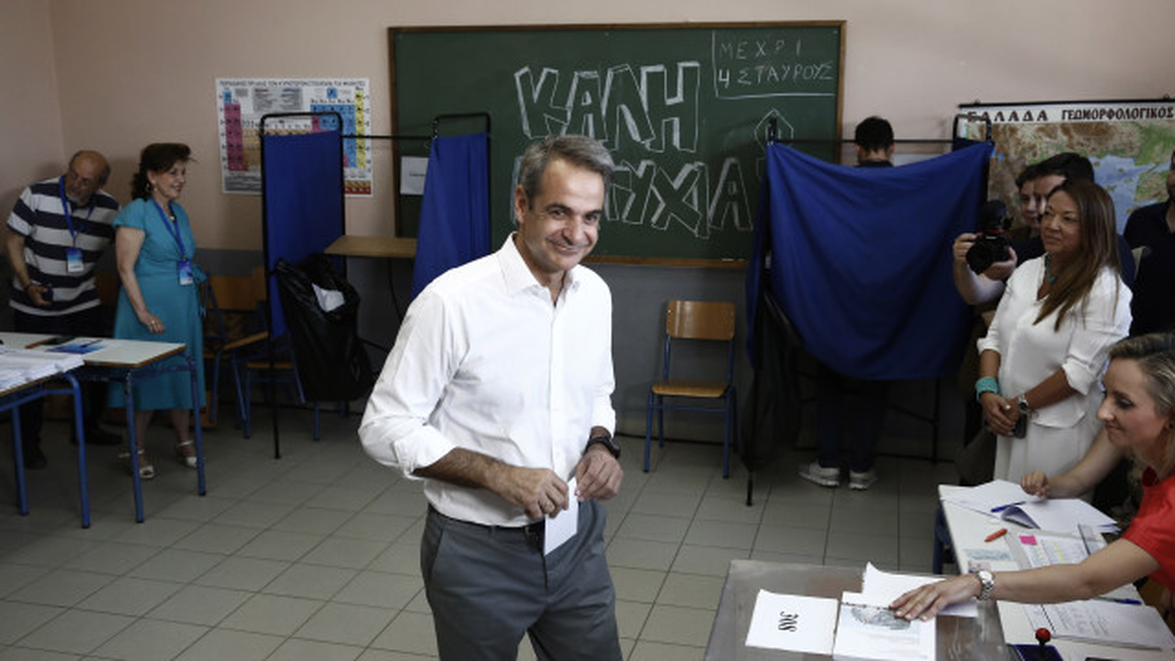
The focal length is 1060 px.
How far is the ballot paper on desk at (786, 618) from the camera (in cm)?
191.2
